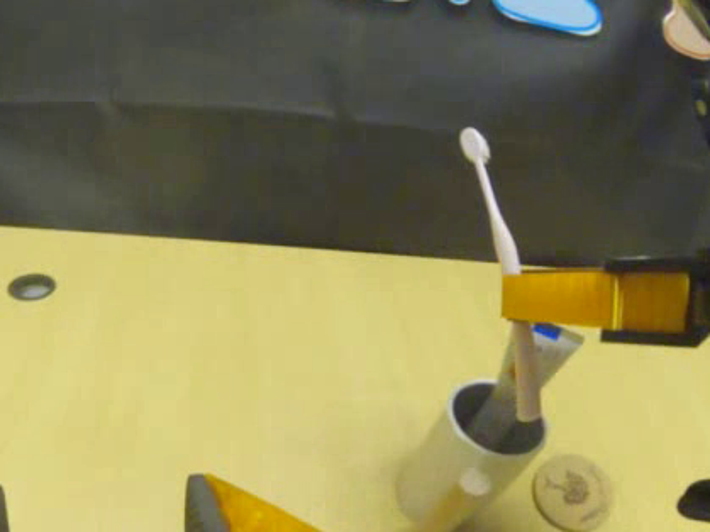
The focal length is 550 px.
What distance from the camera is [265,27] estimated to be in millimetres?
634

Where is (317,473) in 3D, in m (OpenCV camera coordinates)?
(-0.016, 0.180, 0.399)

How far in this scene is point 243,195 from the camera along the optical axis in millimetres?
743

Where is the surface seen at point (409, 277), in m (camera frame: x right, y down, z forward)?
(0.074, 0.016, 0.732)

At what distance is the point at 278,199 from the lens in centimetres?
75.4

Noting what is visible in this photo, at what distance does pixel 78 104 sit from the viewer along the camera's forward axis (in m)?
0.629

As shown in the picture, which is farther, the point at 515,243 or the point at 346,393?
the point at 515,243

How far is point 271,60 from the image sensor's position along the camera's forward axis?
65.6 centimetres

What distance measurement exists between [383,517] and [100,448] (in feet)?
0.748

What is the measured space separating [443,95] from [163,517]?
65.3 centimetres

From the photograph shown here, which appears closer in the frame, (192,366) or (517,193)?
(192,366)

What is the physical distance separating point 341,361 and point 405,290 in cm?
19.2

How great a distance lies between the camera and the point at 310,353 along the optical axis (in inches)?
21.14

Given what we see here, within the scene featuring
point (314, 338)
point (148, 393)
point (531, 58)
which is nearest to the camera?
point (148, 393)

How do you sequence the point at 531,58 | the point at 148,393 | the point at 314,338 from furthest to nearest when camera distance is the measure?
the point at 531,58, the point at 314,338, the point at 148,393

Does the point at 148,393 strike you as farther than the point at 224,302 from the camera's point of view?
No

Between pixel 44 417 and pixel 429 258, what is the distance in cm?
61.1

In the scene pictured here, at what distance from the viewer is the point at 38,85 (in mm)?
598

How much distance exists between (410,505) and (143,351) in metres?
0.293

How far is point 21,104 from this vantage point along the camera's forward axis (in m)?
0.602

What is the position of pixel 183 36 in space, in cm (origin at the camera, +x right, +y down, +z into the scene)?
(-19.2, -33.6, 61.7)

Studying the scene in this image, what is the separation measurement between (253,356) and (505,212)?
0.495 m

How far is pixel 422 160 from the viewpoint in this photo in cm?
76.1
